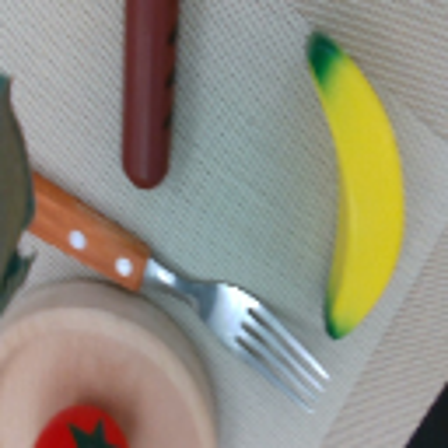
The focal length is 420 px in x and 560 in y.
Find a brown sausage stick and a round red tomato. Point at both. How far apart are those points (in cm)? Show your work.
Brown sausage stick: pixel (148, 89), depth ~ 16.1 cm
Round red tomato: pixel (82, 428), depth ~ 18.4 cm
Gap across the image ~ 10.8 cm
Depth gap = 18.4 - 16.1 = 2.3 cm
Total distance = sqrt(gap across the image**2 + depth gap**2) = sqrt(10.8**2 + 2.3**2) = 11.0 cm
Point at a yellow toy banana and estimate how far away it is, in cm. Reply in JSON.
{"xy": [362, 183], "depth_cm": 16.5}
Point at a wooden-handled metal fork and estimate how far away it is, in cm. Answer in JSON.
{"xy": [176, 288], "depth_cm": 19.5}
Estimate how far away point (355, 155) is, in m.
0.16
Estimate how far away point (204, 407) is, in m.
0.20
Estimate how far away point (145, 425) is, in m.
0.20
